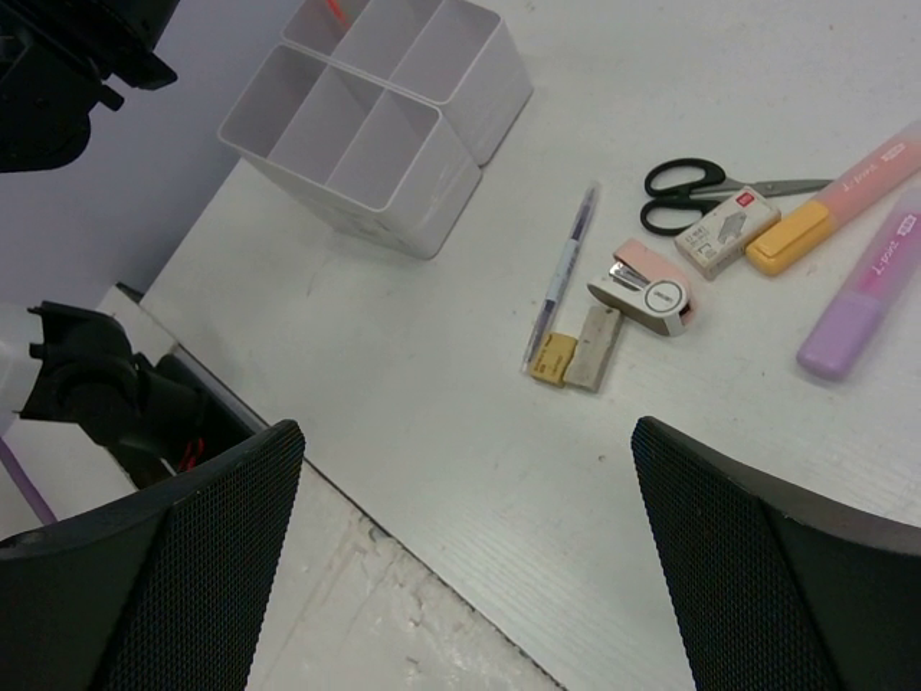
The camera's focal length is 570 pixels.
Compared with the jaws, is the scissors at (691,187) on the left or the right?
right
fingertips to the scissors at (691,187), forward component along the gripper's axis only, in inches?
9.4 in
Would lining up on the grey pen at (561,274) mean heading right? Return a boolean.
true
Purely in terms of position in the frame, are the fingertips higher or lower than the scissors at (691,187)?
lower
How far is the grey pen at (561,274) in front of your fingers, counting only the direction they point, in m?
0.209 m
